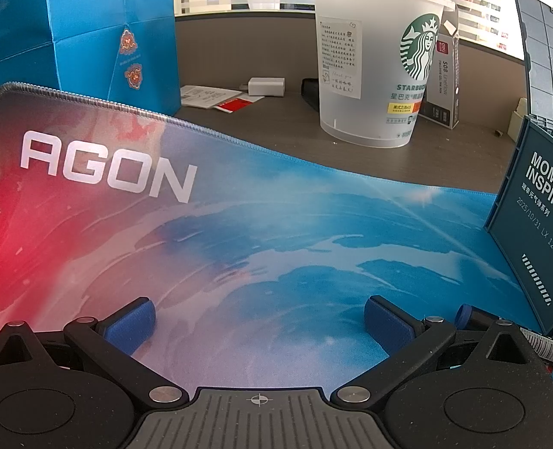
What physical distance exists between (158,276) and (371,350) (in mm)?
122

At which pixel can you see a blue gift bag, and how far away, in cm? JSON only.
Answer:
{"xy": [45, 42], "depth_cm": 13.1}

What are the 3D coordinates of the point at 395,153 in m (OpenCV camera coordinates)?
(0.125, -0.073, 0.310)

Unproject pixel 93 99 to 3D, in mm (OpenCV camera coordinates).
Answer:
(-114, -79, 166)

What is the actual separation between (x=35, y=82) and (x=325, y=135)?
28.3 centimetres

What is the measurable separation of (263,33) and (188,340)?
17.15 inches

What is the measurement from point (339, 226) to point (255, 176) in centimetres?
7.3

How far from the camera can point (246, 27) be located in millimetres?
414

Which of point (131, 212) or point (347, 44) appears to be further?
point (347, 44)

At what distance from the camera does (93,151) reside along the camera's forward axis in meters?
0.18

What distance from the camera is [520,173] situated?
0.17m

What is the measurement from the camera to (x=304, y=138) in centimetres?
33.3

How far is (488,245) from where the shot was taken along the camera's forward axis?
7.76 inches

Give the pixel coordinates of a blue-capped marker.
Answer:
(536, 341)

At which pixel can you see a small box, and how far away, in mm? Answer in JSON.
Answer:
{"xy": [443, 85], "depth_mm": 339}

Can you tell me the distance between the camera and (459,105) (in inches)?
15.46

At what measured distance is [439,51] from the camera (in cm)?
30.2

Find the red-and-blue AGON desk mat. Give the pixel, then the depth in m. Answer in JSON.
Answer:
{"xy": [217, 236], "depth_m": 0.201}

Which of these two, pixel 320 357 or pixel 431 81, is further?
pixel 431 81

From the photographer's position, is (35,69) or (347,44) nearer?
(35,69)

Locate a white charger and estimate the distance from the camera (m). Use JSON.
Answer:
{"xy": [267, 86], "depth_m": 0.435}

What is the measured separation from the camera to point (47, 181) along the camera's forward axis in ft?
0.58
